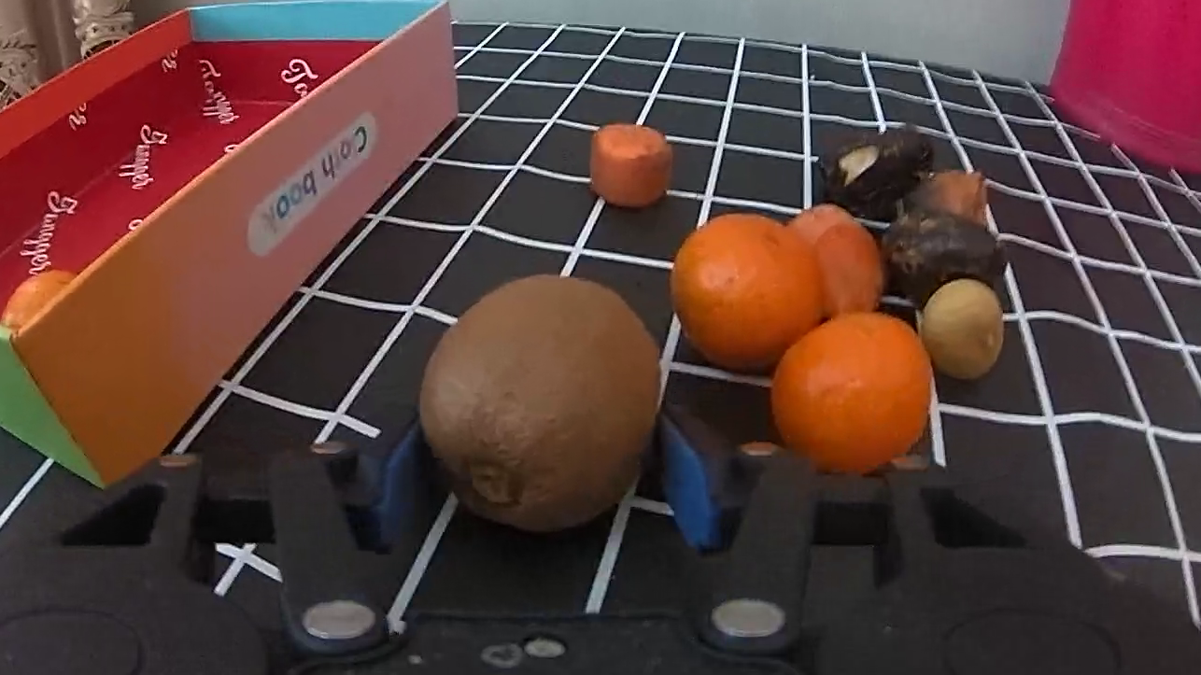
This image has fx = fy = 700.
Input: Compare the depth of the glossy multicoloured cardboard box at pixel column 326, row 91 and the brown kiwi at pixel column 543, row 386. Which is farther? Answer in a sentence.
Output: Comparing the brown kiwi at pixel column 543, row 386 and the glossy multicoloured cardboard box at pixel column 326, row 91, the more distant object is the glossy multicoloured cardboard box.
Input: how wide would u say the brown kiwi at pixel column 543, row 386 is
Answer in a sentence.
Output: The brown kiwi at pixel column 543, row 386 is approximately 1.8 in in width.
Input: how far away is the orange at pixel column 850, row 394 from the camera in this shot
Answer in a sentence.
Output: From the look of it, the orange at pixel column 850, row 394 is 5.5 in from the camera.
